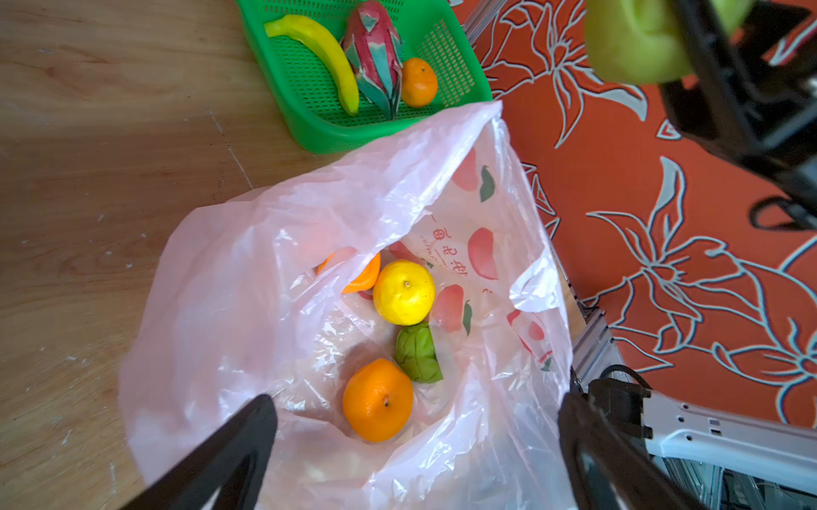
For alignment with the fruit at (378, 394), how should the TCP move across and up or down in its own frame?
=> Left: 1.4 inches / down: 6.8 inches
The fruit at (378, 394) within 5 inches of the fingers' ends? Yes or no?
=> No
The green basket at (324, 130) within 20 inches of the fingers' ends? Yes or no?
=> Yes
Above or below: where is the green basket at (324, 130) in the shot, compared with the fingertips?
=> Above
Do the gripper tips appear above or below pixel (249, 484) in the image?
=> Above
